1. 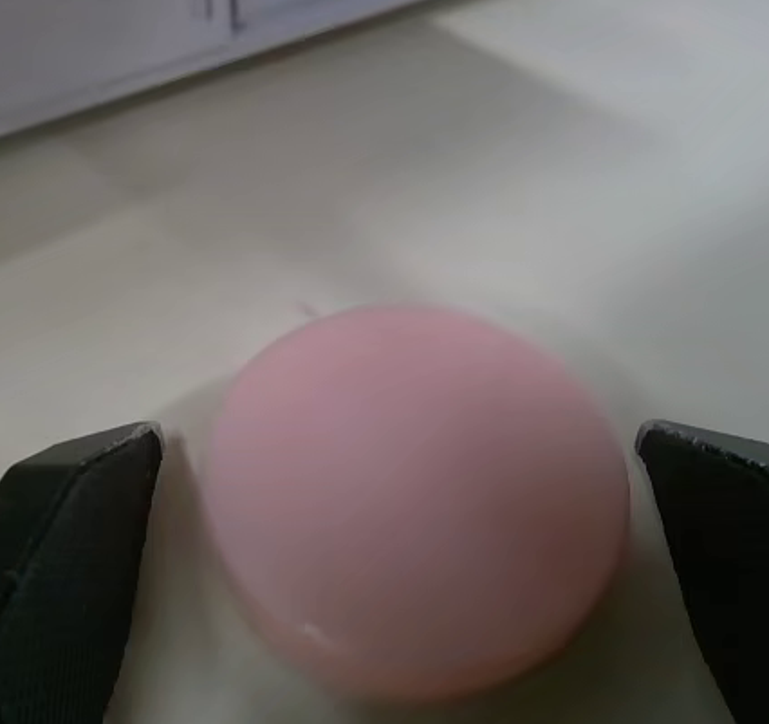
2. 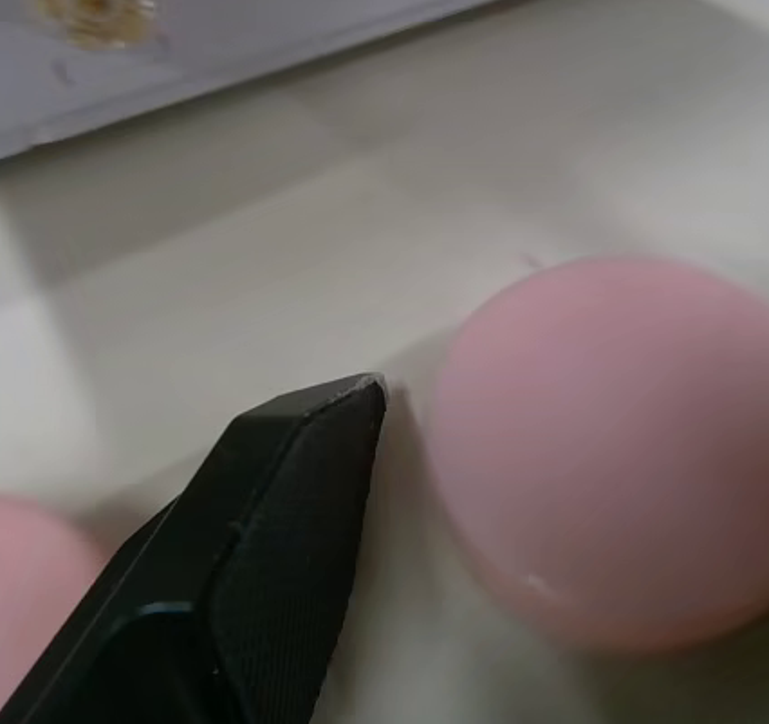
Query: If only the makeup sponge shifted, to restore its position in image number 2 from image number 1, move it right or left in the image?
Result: right
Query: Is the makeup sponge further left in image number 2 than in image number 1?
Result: no
